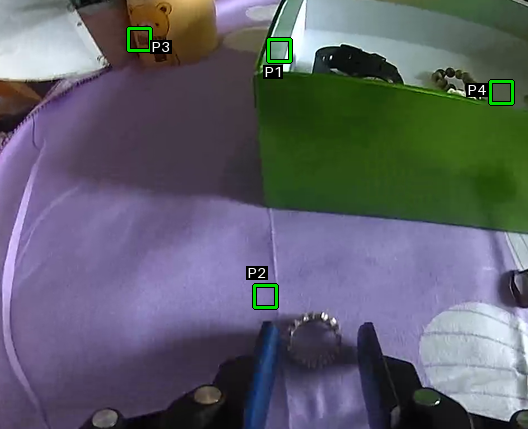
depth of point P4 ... 222 mm
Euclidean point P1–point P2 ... 106 mm
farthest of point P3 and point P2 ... point P3
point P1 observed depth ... 140 mm
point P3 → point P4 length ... 297 mm
